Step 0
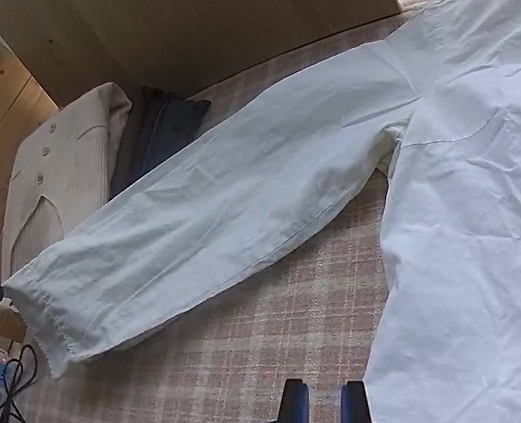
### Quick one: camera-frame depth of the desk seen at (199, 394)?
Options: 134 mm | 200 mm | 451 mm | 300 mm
300 mm

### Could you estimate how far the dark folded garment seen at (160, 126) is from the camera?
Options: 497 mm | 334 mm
497 mm

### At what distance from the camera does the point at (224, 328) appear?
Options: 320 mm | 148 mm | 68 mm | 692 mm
320 mm

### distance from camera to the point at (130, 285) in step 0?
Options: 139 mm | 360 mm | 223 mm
360 mm

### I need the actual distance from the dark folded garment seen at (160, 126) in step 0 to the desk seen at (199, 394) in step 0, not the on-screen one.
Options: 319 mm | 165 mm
319 mm

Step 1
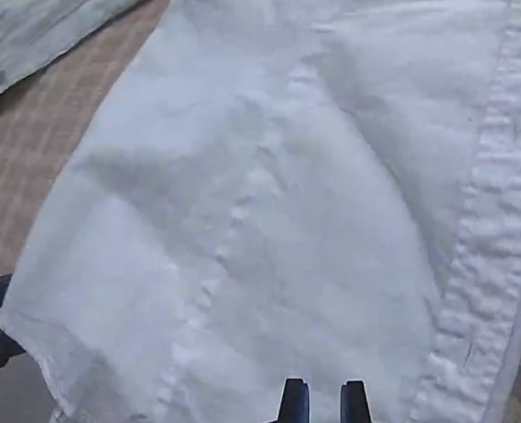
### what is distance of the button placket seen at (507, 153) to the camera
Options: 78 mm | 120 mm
120 mm

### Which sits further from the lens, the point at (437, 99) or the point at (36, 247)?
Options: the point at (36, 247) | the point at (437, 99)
the point at (36, 247)

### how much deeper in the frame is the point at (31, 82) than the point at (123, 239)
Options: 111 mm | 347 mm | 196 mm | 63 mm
196 mm

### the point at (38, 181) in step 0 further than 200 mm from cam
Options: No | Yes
Yes

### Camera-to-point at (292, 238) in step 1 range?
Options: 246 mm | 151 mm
151 mm

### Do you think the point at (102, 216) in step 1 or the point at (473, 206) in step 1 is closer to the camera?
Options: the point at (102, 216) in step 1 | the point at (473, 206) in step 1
the point at (473, 206) in step 1

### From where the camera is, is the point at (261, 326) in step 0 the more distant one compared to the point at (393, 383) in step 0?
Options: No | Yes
Yes

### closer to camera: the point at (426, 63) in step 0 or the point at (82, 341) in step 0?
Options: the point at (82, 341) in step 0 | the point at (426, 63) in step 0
the point at (426, 63) in step 0

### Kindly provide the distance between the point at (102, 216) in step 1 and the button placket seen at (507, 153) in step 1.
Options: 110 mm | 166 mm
166 mm

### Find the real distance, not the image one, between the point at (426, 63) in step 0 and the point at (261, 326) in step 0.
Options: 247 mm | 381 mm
247 mm

